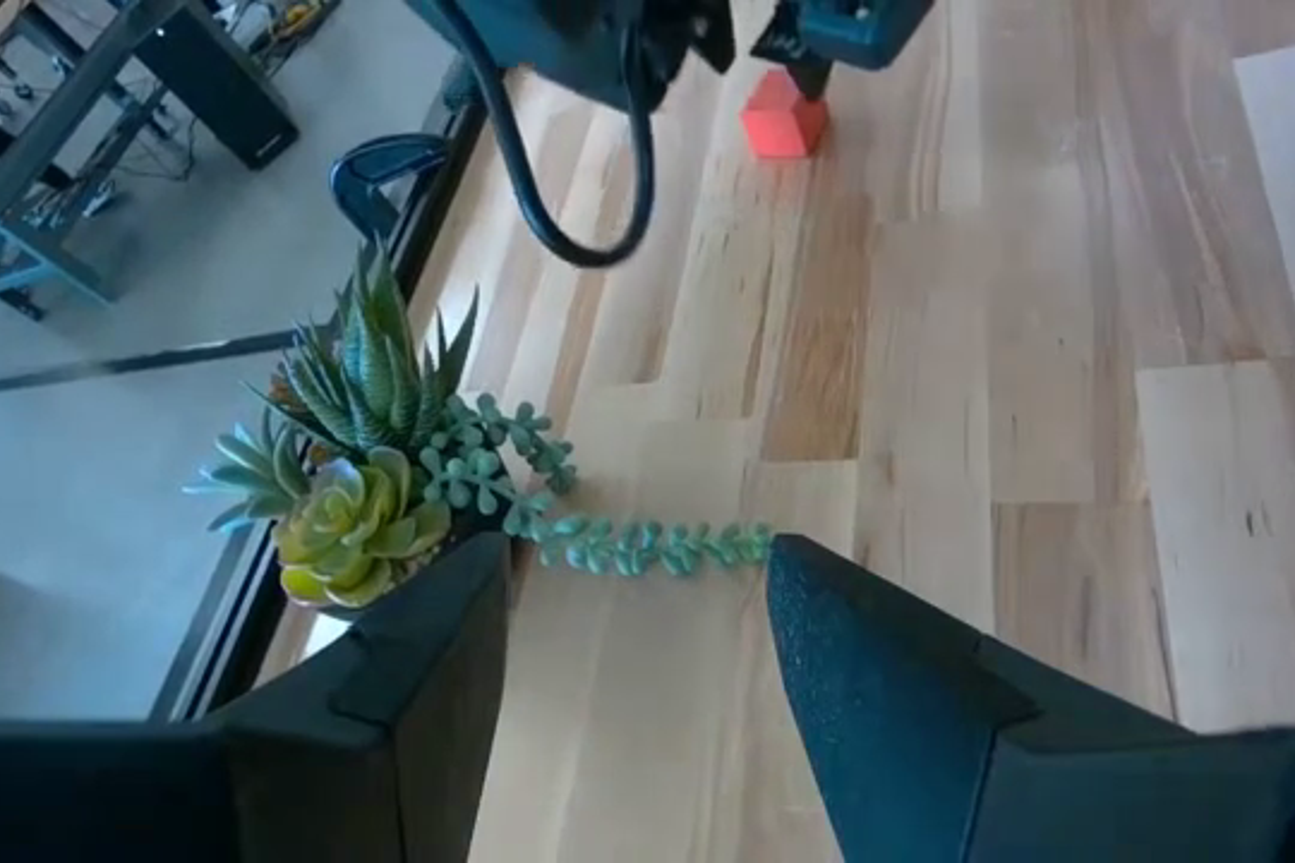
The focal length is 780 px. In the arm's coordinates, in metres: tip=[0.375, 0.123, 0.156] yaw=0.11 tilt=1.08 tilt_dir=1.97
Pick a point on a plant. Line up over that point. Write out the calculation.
Plant: at (353, 538)
Where the gripper would land: (890, 813)
Gap right in the image ~ -0.151 m
Gap up in the image ~ 0.092 m
Image right, in the arm's axes = (cos(yaw), sin(yaw)) = (cos(0.11), sin(0.11)) = (0.994, 0.110)
Image up, in the arm's axes = (-sin(yaw), cos(yaw)) = (-0.110, 0.994)
Move = gap right * image right + gap up * image up = -0.151 * (0.994, 0.110) + 0.092 * (-0.110, 0.994) = (-0.160, 0.075) m
Goal = tip + move = (0.375, 0.123) + (-0.160, 0.075) = (0.215, 0.198) m
Distance to move = sqrt((-0.160)**2 + 0.075**2) = 0.177 m
Lined up to begin with (within 0.02 m)? 0.177 >= 0.02, so no
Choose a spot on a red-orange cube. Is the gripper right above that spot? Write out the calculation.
Red-orange cube: at (785, 121)
Where the gripper would land: (890, 813)
Gap right in the image ~ 0.030 m, after correcting for the viewing angle (in raw pixels, the point is left of the landing spot)
Gap up in the image ~ 0.304 m
Image right, in the arm's axes = (cos(yaw), sin(yaw)) = (cos(0.11), sin(0.11)) = (0.994, 0.110)
Image up, in the arm's axes = (-sin(yaw), cos(yaw)) = (-0.110, 0.994)
Move = gap right * image right + gap up * image up = 0.030 * (0.994, 0.110) + 0.304 * (-0.110, 0.994) = (-0.004, 0.305) m
Goal = tip + move = (0.375, 0.123) + (-0.004, 0.305) = (0.371, 0.428) m
Distance to move = sqrt((-0.004)**2 + 0.305**2) = 0.305 m
Lined up (within 0.02 m)? 0.305 >= 0.02, so no
